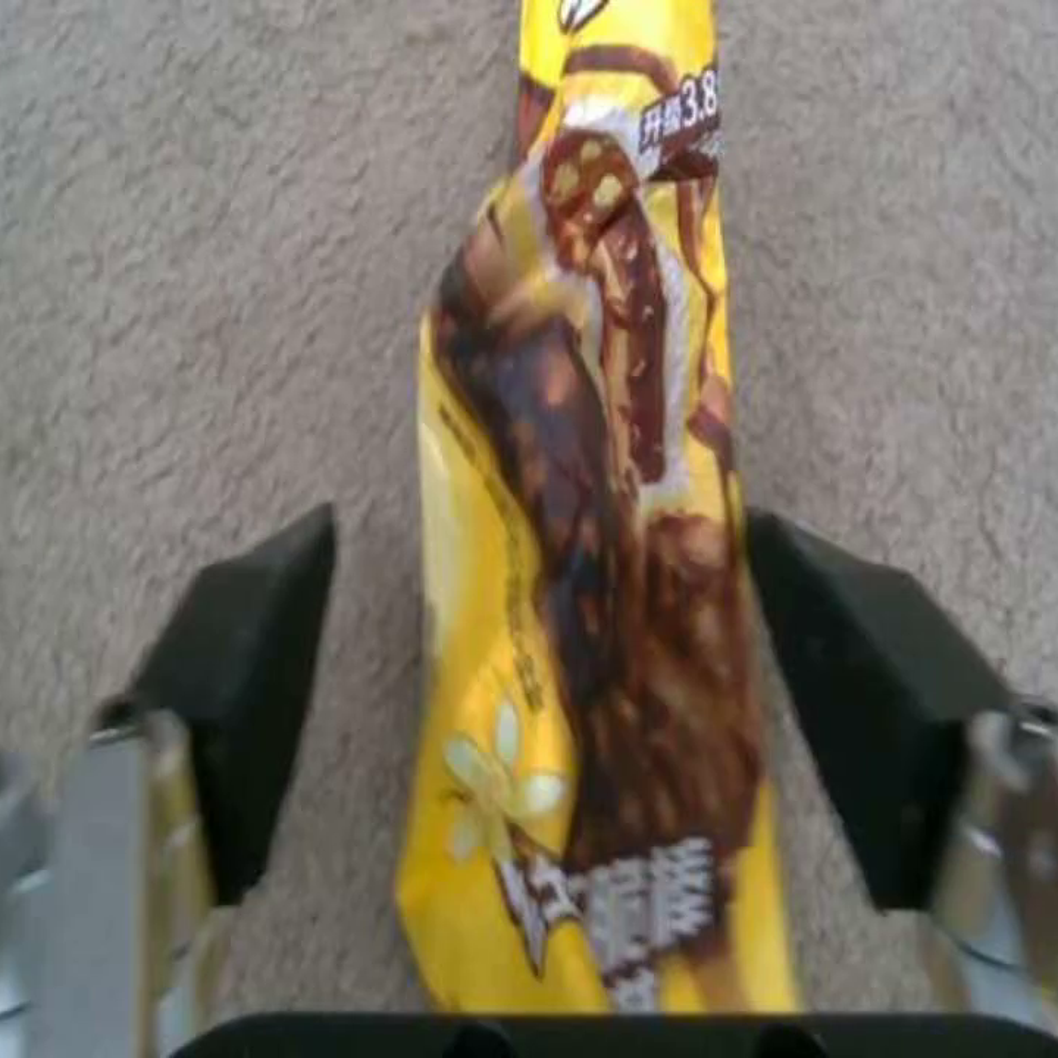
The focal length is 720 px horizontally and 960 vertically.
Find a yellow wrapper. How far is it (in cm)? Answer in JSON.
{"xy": [592, 869], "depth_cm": 11.6}
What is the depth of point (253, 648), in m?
0.085
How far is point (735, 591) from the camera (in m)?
0.128
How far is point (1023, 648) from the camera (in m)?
0.143
